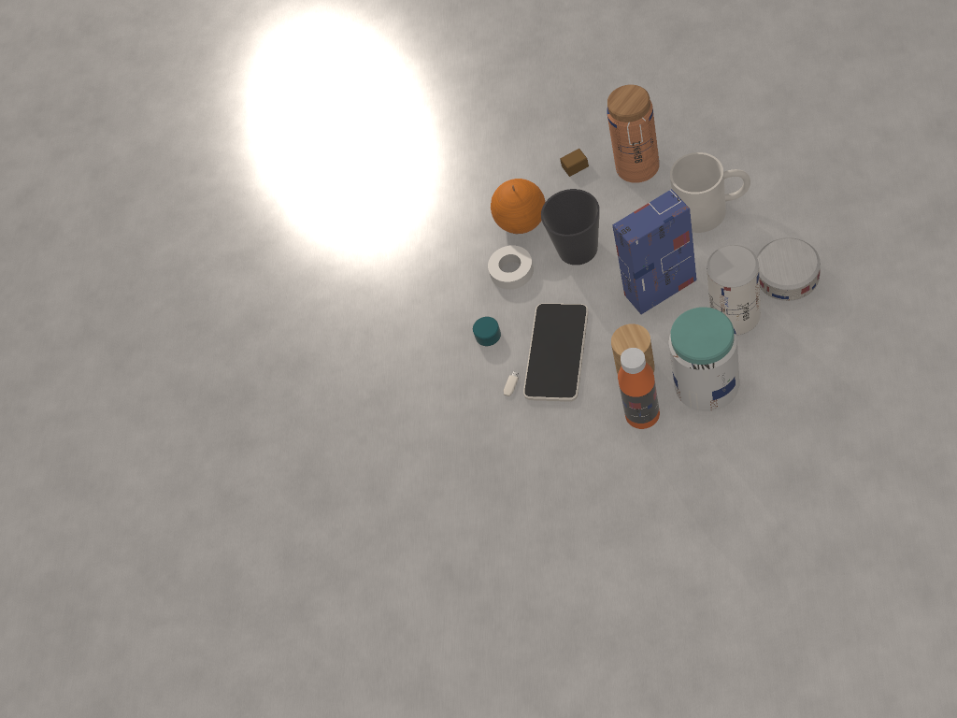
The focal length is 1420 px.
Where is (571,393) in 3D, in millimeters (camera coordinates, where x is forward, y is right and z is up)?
(1889, 124, -45)

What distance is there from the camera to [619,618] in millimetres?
1721

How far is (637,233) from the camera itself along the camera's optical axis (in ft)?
5.95

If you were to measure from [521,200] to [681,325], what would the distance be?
1.149 feet

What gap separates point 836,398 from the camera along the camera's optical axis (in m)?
1.82

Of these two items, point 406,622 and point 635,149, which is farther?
point 635,149

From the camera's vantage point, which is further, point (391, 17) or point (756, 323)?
point (391, 17)

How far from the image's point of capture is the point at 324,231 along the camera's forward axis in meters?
2.12

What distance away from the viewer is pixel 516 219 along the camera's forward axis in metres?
2.00

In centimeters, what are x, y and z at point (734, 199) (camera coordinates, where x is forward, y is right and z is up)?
(199.3, 35.9, 22.4)

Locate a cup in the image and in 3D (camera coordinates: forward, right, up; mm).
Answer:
(570, 220), at (2013, 131, 197)

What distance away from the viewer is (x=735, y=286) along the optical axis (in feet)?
5.90

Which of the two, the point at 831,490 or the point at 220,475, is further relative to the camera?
the point at 220,475

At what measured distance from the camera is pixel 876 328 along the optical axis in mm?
1865

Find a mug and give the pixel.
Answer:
(705,178)

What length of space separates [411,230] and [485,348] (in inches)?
9.65

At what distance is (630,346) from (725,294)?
13.8cm

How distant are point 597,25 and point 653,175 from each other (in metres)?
0.33

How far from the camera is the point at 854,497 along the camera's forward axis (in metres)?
1.75
